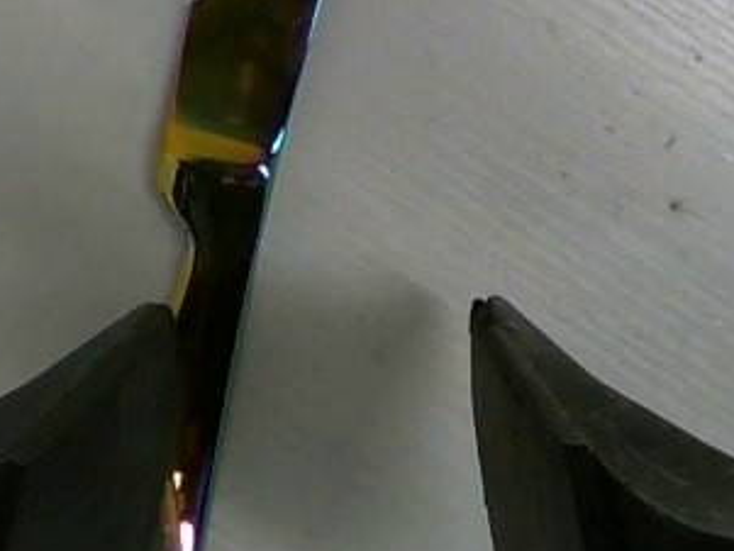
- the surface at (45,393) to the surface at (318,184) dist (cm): 6.7
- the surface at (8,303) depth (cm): 16.2
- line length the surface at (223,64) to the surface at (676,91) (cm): 7.6
